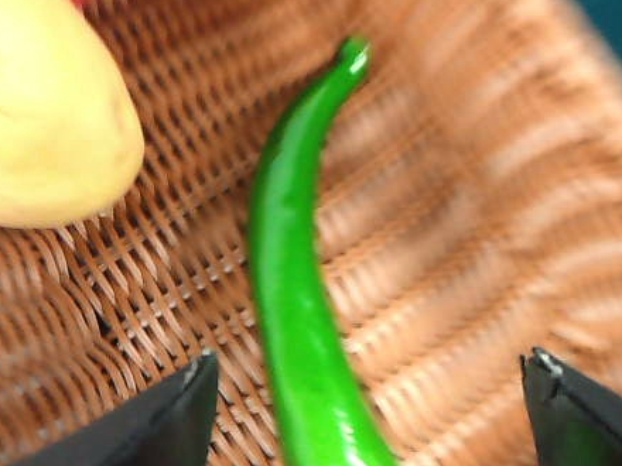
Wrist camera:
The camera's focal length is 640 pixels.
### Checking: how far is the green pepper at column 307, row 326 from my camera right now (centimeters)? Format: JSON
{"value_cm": 19.0}

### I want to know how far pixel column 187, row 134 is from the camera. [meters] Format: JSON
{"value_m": 0.228}

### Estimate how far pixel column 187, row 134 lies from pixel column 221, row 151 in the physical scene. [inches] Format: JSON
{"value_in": 0.5}

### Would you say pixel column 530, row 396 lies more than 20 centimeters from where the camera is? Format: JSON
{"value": false}

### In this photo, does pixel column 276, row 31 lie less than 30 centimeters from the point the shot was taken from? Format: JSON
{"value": true}

